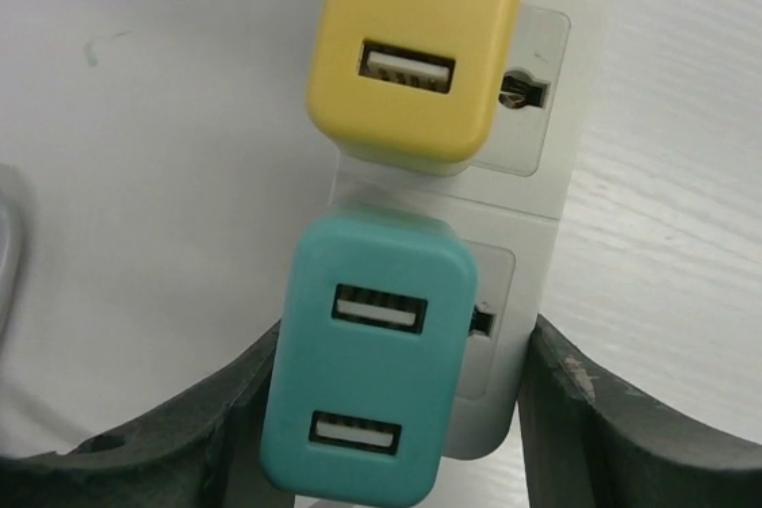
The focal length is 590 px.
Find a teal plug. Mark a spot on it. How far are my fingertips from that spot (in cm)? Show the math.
Where the fingertips would meet: pixel (414, 326), depth: about 14.9 cm
Teal plug: pixel (382, 277), depth: about 8.0 cm
Forward = object depth - fingertip depth = 8.0 - 14.9 = -6.9 cm
Right of the fingertips: about -0.3 cm
Down from the fingertips: about -1.5 cm
Straight-line distance = sqrt(forward^2 + right^2 + down^2) = sqrt((-6.9)^2 + (-0.3)^2 + (-1.5)^2) = 7.1 cm
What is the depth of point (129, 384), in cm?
19.7
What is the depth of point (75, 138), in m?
0.202
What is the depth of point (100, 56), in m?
0.204
